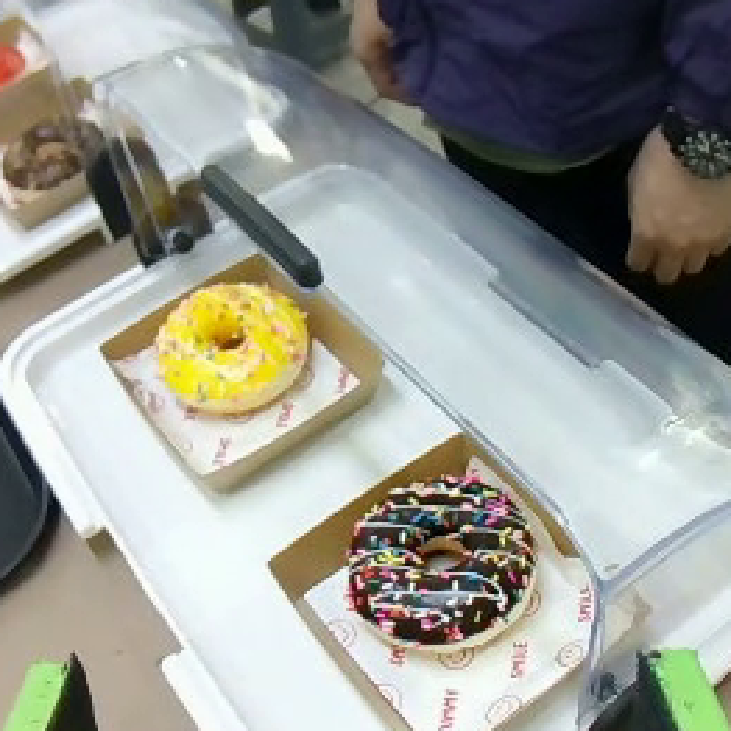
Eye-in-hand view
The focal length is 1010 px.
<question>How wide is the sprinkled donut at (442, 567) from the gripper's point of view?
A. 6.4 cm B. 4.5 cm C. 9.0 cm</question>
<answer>C. 9.0 cm</answer>
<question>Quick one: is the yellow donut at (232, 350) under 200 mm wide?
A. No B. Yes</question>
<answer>B. Yes</answer>
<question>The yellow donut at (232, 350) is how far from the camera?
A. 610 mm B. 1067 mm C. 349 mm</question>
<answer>A. 610 mm</answer>
